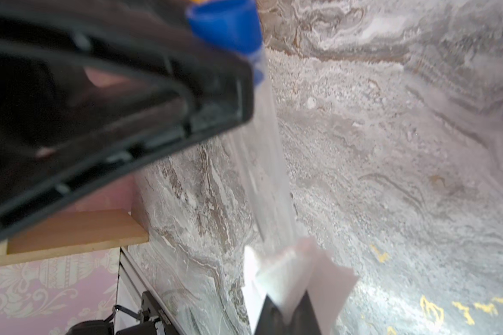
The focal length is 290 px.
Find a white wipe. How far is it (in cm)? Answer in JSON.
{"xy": [300, 270], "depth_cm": 8.3}
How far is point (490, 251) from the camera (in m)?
0.156
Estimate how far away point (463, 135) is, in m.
0.169
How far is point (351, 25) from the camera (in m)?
0.233
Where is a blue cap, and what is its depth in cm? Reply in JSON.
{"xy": [223, 20], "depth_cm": 6.0}
